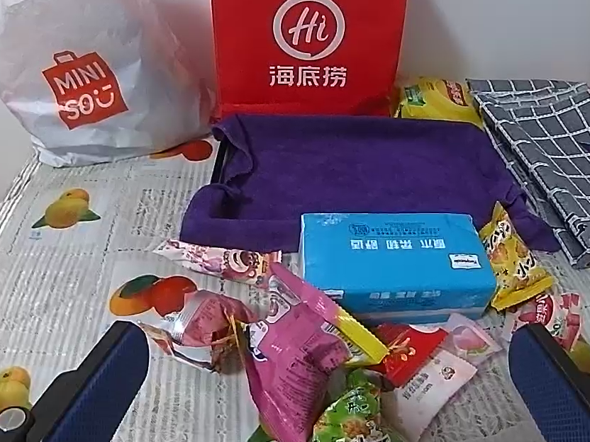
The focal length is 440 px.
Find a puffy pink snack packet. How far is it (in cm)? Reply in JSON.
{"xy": [291, 357], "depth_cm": 25.9}
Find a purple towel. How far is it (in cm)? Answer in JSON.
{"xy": [287, 168], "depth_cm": 51.4}
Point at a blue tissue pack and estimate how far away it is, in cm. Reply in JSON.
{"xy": [390, 267], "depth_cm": 32.9}
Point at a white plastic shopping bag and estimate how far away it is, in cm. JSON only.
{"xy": [82, 56], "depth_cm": 40.6}
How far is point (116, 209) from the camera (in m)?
0.443
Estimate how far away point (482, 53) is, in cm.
65.6
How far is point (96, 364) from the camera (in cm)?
8.3
